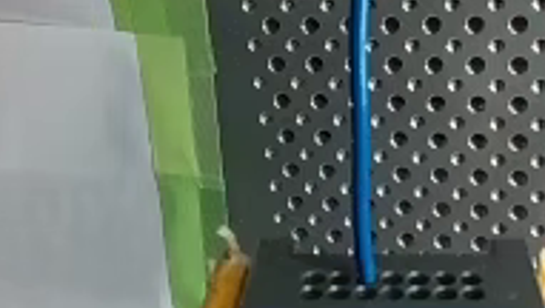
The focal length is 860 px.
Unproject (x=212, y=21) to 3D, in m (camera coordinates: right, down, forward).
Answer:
(-0.029, -0.066, 0.434)

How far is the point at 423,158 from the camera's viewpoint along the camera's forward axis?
0.433m

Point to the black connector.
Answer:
[395,303]

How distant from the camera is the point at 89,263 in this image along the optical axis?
1.786 feet

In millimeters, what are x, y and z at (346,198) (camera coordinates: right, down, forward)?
(39, 24, 457)

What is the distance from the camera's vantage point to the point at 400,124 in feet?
1.399

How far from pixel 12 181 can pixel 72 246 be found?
0.052 metres

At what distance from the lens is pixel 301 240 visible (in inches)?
18.83

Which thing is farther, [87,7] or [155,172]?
[155,172]

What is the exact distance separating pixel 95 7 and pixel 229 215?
0.131 meters

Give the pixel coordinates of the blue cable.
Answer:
[360, 47]

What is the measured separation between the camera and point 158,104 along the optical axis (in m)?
0.467

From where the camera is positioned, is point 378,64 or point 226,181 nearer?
point 378,64

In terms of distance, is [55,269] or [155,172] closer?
[155,172]

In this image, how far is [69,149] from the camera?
506mm

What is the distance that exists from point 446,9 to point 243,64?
10.8 cm

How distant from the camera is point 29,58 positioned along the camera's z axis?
483 millimetres

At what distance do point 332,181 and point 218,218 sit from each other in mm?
74

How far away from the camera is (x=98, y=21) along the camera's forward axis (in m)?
0.456
